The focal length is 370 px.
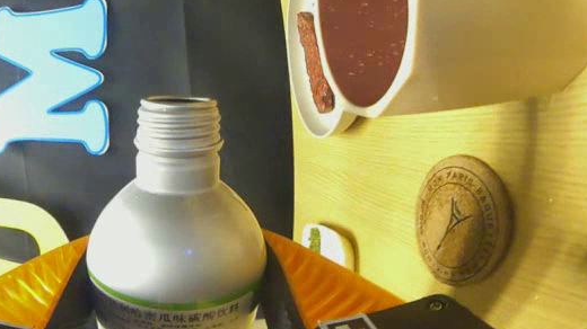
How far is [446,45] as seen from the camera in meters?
0.094

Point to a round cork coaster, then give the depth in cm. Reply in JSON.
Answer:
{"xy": [463, 219], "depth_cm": 23.0}

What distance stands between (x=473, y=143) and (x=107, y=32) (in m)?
0.620

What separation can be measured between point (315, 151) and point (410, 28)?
44.0 centimetres

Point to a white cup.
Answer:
(496, 8)

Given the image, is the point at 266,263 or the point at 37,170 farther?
the point at 37,170

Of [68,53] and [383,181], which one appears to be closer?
[383,181]

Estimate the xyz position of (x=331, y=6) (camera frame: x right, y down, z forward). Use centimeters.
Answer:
(2.1, -7.8, 15.0)

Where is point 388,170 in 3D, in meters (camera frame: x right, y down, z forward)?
(0.089, 0.010, 0.337)

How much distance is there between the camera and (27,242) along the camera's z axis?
1.948ft

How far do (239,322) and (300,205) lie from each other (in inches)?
19.17

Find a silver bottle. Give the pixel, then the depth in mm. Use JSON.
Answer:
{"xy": [176, 256], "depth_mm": 102}

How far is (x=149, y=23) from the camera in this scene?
0.571 m

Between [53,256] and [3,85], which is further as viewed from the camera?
[3,85]

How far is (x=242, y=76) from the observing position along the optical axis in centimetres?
60.8

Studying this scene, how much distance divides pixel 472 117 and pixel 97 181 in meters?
0.599

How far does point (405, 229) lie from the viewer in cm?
31.2

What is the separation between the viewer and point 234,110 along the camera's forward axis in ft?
2.014

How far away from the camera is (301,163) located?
0.589m

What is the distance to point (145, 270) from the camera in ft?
0.325
